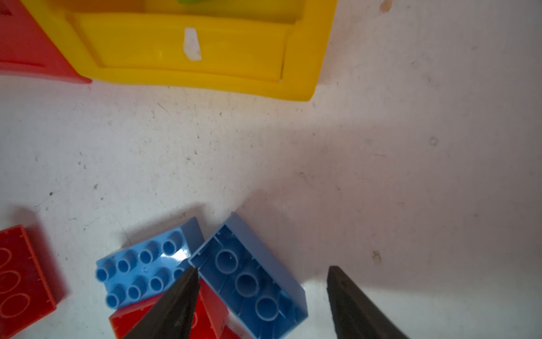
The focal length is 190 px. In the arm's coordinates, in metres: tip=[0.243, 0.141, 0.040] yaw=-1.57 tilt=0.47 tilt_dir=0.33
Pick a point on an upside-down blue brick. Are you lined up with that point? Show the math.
Upside-down blue brick: pixel (249, 279)
Where the gripper would land: (263, 261)
Offset right in the picture ≈ -0.008 m
Offset up in the picture ≈ -0.011 m
Picture right, in the arm's axes = (cos(yaw), sin(yaw)) = (cos(-1.57), sin(-1.57)) = (0.001, -1.000)
Picture up, in the arm's axes = (-sin(yaw), cos(yaw)) = (1.000, 0.001)
Move = offset right · picture right + offset up · picture up = -0.008 · (0.001, -1.000) + (-0.011) · (1.000, 0.001) = (-0.011, 0.008) m
New position = tip + move = (0.243, 0.141) + (-0.011, 0.008) = (0.232, 0.149) m
Length of the move = √((-0.011)² + 0.008²) = 0.014 m
Lined up (within 0.02 m)? 0.014 < 0.02, so yes
